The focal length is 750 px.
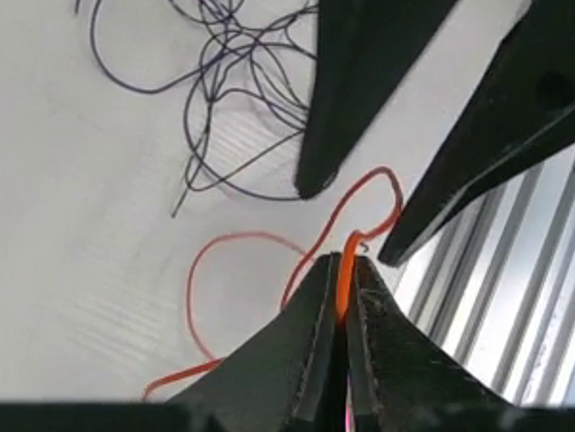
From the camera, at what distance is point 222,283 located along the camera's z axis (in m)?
0.435

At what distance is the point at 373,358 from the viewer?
0.302 ft

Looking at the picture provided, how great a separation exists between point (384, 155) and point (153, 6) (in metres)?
0.169

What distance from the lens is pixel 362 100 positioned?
0.189 m

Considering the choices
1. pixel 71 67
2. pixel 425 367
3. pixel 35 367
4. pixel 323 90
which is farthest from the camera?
pixel 71 67

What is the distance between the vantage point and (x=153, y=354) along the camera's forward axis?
42.0 cm

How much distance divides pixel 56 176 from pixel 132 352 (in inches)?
4.17

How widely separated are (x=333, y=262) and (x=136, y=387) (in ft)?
0.987

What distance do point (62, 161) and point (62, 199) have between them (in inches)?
0.86

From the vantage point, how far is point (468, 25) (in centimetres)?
50.5

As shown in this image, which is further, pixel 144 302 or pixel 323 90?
pixel 144 302

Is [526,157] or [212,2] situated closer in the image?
[526,157]

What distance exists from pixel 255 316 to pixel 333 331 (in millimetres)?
336

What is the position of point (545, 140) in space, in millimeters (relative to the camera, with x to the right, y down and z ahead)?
(67, -20, 190)

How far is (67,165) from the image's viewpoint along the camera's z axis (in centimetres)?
42.9

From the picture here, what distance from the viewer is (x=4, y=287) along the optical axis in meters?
0.410

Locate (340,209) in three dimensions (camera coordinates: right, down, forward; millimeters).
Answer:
(33, -4, 459)

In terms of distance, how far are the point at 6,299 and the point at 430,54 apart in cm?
30.0

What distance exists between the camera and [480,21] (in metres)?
0.508

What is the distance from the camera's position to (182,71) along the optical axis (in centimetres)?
45.5

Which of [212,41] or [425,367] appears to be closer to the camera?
[425,367]

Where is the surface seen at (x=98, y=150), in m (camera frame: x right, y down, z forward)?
(-0.107, -0.038, 0.435)

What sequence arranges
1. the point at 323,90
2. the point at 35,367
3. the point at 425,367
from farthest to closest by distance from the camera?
the point at 35,367, the point at 323,90, the point at 425,367
